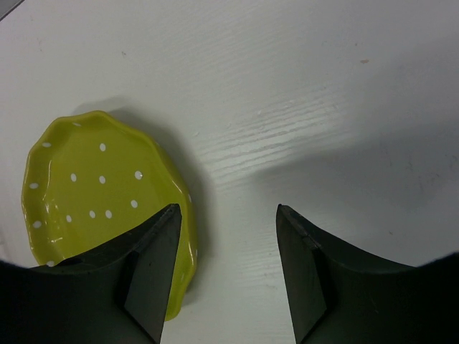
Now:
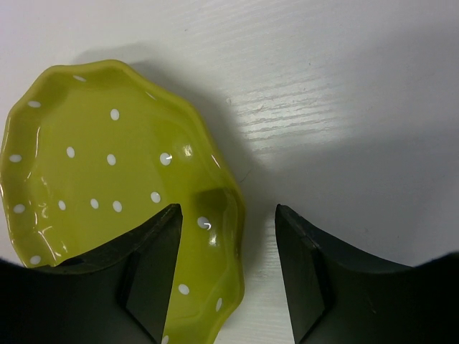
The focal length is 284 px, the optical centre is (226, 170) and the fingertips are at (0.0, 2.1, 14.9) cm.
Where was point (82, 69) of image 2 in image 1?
[77, 118]
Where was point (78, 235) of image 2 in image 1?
[82, 240]
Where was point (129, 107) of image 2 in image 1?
[112, 142]
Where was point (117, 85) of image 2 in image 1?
[103, 127]
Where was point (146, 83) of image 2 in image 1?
[120, 124]
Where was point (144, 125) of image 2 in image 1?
[123, 153]
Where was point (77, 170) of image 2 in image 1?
[79, 190]
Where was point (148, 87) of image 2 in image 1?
[121, 127]
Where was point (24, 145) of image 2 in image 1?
[40, 175]
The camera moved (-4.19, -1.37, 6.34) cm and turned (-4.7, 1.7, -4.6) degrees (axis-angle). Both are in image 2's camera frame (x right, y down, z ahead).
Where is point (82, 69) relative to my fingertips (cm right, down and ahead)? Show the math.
In image 1: (77, 118)
Lens distortion: small, but the shift is too small to rely on once the turn is undone
Depth ≈ 15.5 cm
Right of the camera ≈ -8.0 cm
Down from the camera ≈ -5.6 cm
Offset = (right, down, depth) - fingertips = (-8.0, -5.6, 15.5) - (0.0, 2.1, 14.9) = (-8.0, -7.7, 0.6) cm
Is that point where the fingertips would close? no
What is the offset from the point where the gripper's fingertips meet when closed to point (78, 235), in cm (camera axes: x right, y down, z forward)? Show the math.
In image 1: (82, 240)
Lens distortion: small
Corrected for the turn = (82, 240) rotated by (4.7, -1.7, 4.6) degrees = (69, 205)
Disparity in y = 205 - 235 = -30 px
Pixels from centre = 205 - 170 = 35 px
Depth = (focal length · move down - pixels from centre · move ahead) / disparity = (284 · (-1.37) - 35 · 6.34) / (-30) = (-389.08 - 221.9) / (-30) = -610.98 / (-30) = 20.4 cm
Right of the camera ≈ -10.8 cm
Down from the camera ≈ 4.7 cm
Offset = (right, down, depth) - fingertips = (-10.8, 4.7, 20.4) - (0.0, 2.1, 14.9) = (-10.8, 2.6, 5.5) cm
Is that point where the fingertips would close? no
